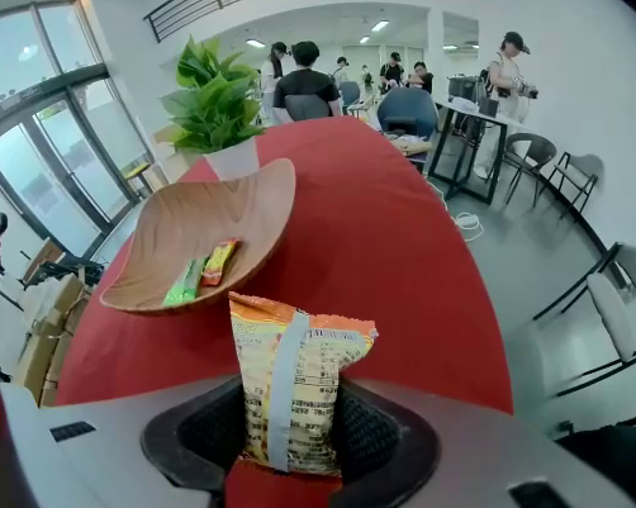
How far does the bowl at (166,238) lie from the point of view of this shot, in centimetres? 23.8 cm
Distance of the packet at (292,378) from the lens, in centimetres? 7.1 cm
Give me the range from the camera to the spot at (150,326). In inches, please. 7.2 in
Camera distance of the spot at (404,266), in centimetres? 21.2 cm
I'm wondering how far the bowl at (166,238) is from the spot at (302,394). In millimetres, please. 291 mm
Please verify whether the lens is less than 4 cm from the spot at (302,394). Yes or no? No
